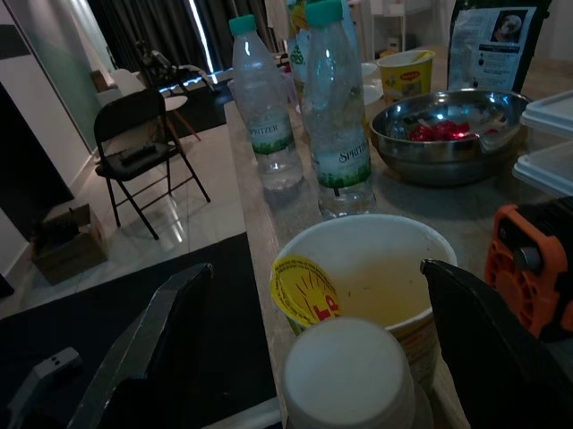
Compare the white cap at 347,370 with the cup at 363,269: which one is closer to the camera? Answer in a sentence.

The white cap is closer.

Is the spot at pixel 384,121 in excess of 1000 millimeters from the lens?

Nope

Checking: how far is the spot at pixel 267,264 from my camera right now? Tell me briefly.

383 millimeters, roughly.

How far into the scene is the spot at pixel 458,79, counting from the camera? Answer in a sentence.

The spot at pixel 458,79 sits about 508 millimeters away.

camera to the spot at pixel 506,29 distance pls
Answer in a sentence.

The depth is 434 millimeters.

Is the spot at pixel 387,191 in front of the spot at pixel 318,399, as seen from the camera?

Nope

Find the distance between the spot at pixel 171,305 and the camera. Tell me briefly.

Somewhere near 78 millimeters.

